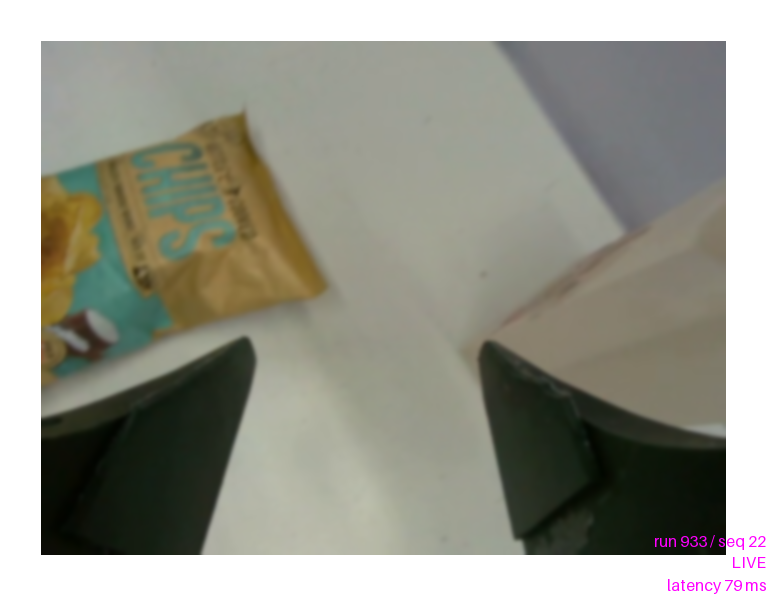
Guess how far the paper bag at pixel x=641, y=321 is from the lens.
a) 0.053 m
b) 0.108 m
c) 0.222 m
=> c)
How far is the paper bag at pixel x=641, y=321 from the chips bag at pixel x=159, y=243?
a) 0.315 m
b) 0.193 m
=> a)
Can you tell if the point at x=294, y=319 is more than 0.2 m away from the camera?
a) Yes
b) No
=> a)
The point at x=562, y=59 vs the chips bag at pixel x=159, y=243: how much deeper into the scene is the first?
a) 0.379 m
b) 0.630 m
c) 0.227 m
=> c)
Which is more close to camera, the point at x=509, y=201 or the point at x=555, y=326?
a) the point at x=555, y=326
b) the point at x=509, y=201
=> a)
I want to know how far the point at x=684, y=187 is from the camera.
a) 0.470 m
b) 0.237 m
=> a)
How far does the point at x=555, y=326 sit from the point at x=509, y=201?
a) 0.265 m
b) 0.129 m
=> a)
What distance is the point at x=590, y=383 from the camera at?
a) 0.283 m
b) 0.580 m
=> a)
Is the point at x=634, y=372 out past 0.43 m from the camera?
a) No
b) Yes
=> a)
